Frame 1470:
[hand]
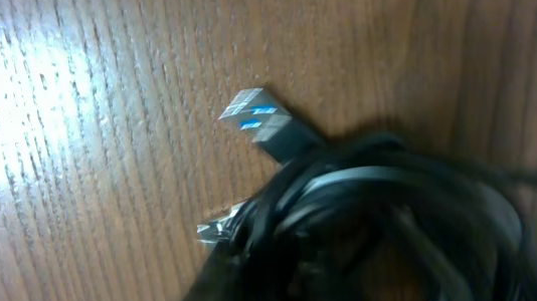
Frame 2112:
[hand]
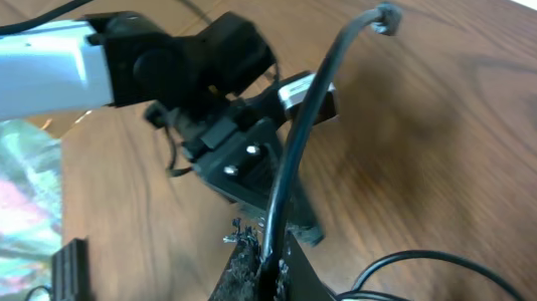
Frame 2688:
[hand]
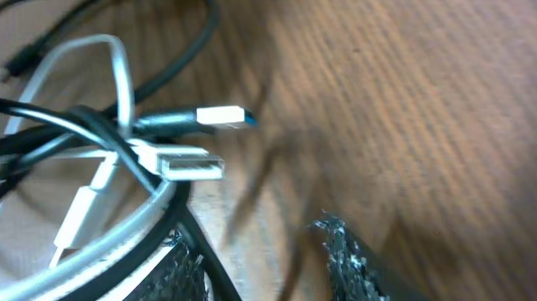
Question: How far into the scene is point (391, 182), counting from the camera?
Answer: Approximately 0.14 m.

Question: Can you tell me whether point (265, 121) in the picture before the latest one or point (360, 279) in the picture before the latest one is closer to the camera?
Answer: Looks like point (265, 121) in the picture before the latest one.

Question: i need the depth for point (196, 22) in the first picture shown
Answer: Maybe 0.09 m.

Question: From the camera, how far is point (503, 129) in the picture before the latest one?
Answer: Point (503, 129) in the picture before the latest one sits about 0.36 m away.

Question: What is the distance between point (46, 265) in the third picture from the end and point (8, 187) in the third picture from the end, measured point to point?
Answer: About 0.03 m apart.

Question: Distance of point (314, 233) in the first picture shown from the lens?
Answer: It's about 0.10 m away.

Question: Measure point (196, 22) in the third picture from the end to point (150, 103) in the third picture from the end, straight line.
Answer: Looks like 0.03 m.

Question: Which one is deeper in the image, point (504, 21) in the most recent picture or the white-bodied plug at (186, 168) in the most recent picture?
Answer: It would be point (504, 21) in the most recent picture.

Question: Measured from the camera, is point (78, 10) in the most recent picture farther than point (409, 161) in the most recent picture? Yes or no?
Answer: yes

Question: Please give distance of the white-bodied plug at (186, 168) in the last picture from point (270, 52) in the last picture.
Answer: 0.09 m or so.

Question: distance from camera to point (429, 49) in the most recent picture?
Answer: Somewhere near 0.15 m.

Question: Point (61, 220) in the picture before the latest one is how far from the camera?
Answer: Maybe 0.64 m.

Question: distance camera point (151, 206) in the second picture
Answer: About 0.55 m from the camera.

